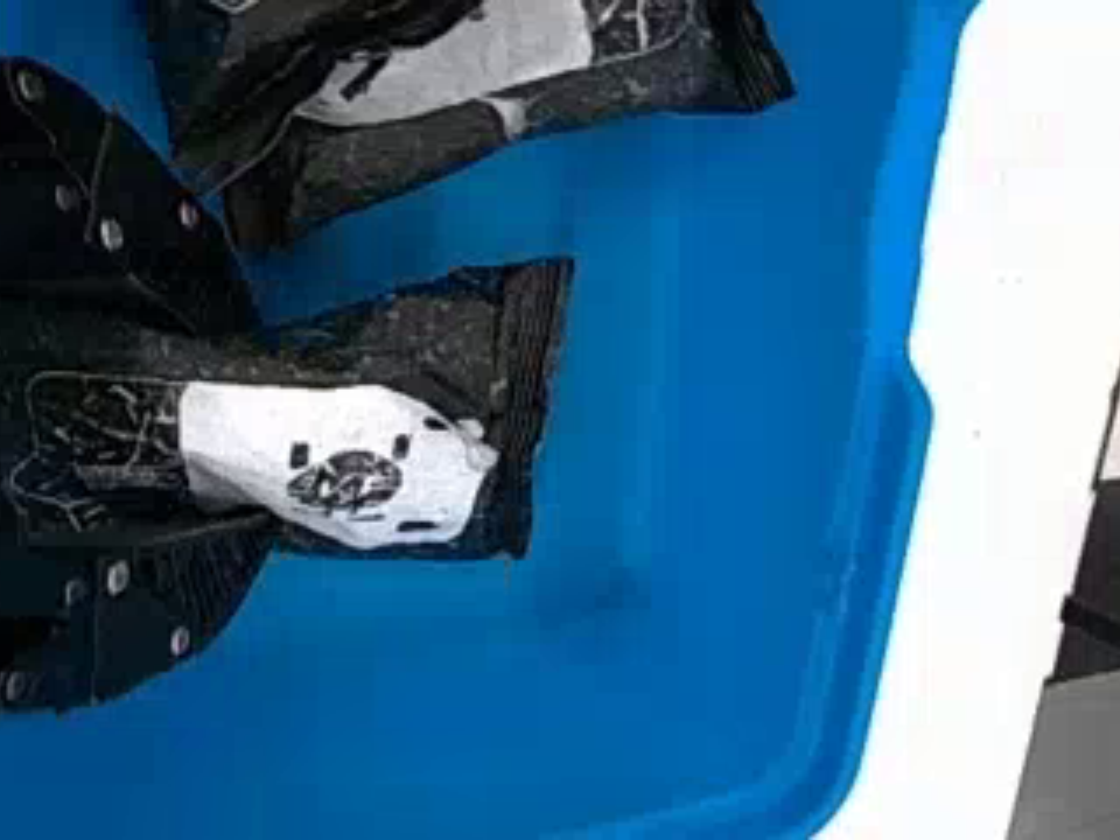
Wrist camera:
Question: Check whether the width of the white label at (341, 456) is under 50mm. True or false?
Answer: True

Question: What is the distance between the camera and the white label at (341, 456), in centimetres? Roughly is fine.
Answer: 14cm

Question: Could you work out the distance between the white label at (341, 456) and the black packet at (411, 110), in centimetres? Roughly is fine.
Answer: 7cm

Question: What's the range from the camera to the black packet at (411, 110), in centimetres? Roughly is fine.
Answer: 15cm

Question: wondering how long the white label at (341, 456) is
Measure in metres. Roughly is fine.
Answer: 0.06m

